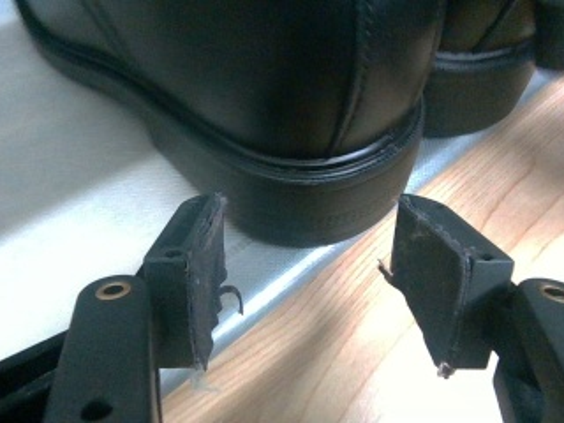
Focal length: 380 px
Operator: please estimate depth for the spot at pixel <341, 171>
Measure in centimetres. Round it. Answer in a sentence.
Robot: The range from the camera to the spot at pixel <341, 171> is 11 centimetres.
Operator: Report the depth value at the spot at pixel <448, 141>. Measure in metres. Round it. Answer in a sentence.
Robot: Relative to the camera, the spot at pixel <448, 141> sits at a depth of 0.17 metres.
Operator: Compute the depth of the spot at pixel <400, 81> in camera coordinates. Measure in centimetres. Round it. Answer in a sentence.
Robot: The z-distance from the camera to the spot at pixel <400, 81> is 10 centimetres.
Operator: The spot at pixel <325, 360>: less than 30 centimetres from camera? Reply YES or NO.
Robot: YES
